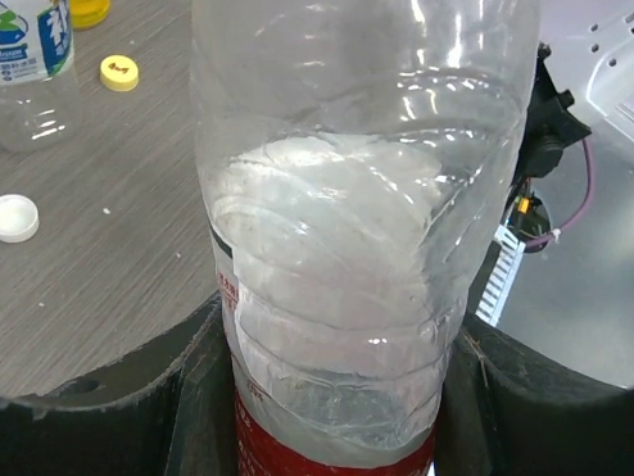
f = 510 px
camera depth of point (x=84, y=362) (m): 0.337
farther item, point (x=90, y=193) vs point (x=313, y=163): point (x=90, y=193)
point (x=592, y=158) compared to point (x=372, y=32), nearer: point (x=372, y=32)
lens-to-point (x=197, y=318) distance (m): 0.112
sensor-to-point (x=58, y=347) distance (m): 0.336
